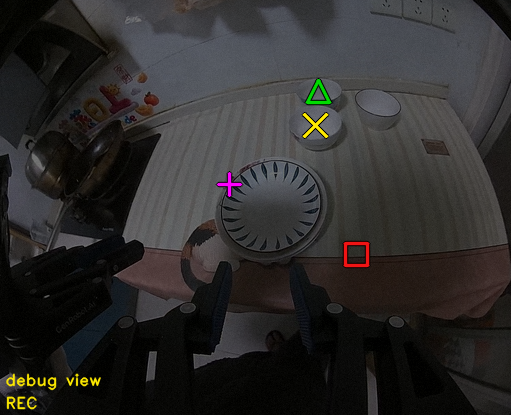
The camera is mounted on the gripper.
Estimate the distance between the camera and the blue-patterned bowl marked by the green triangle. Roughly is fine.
About 487mm
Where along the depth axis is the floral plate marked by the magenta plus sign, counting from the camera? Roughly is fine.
About 418mm
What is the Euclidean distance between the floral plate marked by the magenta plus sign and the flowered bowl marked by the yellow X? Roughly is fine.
About 252mm
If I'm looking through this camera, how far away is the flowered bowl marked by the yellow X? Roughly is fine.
About 467mm
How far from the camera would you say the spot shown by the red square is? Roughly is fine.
About 333mm
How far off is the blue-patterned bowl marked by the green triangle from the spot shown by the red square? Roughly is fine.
About 425mm
